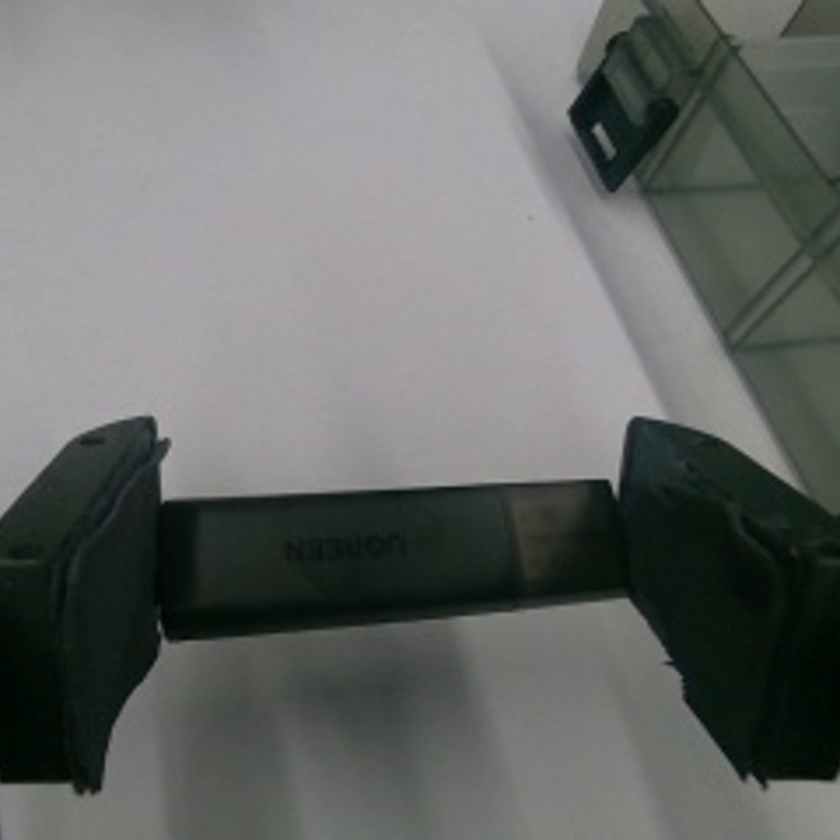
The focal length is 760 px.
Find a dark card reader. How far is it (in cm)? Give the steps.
Position in the image: (383, 558)
Edge pixels: (157, 571), (622, 548)
Apparent span = sqrt((622 - 157)**2 + (571 - 548)**2) = 466 px
Real span ~ 5.3 cm
Depth = focal length * real span / apparent span = 760 * 5.3 / 466 = 8.6 cm
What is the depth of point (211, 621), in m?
0.083
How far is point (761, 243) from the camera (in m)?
0.154
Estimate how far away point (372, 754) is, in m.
0.120
